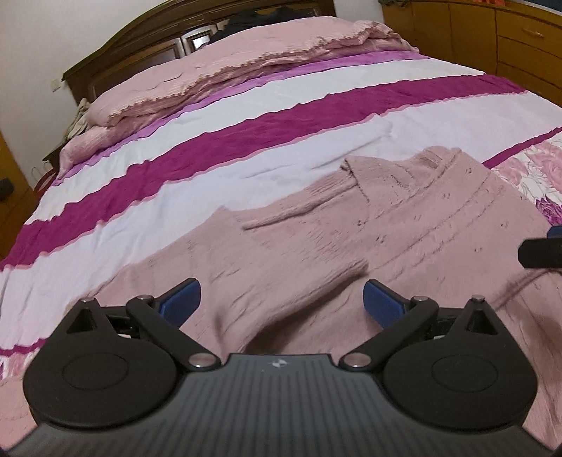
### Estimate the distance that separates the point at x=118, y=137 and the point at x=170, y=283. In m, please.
approximately 0.835 meters

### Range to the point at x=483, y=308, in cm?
approximately 7.2 centimeters

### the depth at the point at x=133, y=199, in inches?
approximately 15.5 inches

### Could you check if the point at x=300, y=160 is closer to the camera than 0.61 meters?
yep

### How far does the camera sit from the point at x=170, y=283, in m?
approximately 0.231 meters

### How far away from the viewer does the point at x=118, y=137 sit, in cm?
approximately 79.9 centimeters

